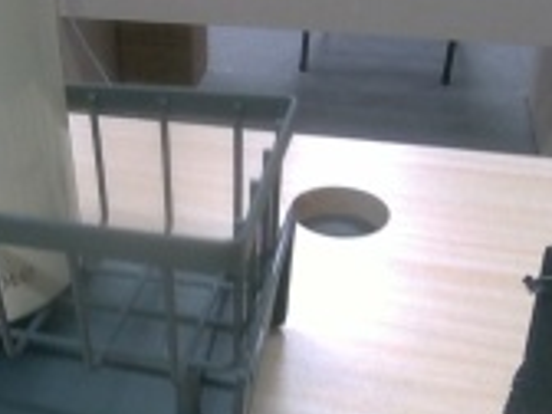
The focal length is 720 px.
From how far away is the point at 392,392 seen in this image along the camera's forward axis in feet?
0.904

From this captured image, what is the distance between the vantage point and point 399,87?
2.124 meters

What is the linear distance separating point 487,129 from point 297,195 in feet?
5.296

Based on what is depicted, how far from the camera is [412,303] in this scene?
1.053ft

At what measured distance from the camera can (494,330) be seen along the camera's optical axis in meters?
0.309

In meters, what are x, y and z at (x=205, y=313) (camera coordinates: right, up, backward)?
(-0.025, -0.037, -0.244)

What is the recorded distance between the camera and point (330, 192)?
397mm

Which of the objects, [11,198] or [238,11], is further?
[238,11]

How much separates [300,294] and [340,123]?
1.633 metres

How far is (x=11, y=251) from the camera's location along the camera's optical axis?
0.211 m

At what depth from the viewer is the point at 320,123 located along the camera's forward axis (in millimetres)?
1926

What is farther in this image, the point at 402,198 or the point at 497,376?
the point at 402,198

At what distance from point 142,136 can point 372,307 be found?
7.82 inches

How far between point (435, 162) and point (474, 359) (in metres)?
0.161

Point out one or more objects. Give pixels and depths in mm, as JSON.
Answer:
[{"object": "table", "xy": [340, 211], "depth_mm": 395}]

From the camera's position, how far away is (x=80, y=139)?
44.1 centimetres

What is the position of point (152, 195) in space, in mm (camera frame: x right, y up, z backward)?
(-68, 6, -385)

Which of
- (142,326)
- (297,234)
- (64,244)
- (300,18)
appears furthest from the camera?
(300,18)
